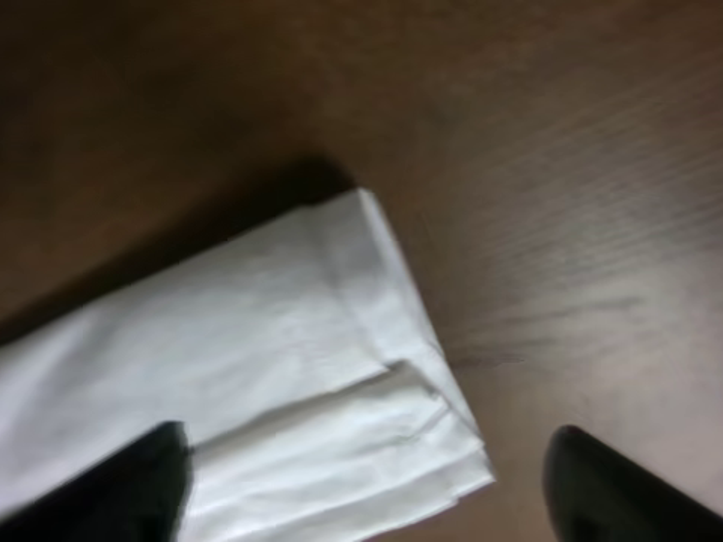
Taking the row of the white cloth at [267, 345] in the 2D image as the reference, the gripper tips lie below it.
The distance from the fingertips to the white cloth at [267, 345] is 7.9 cm.
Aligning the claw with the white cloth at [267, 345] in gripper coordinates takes 3.4 cm left and 2.1 cm down.
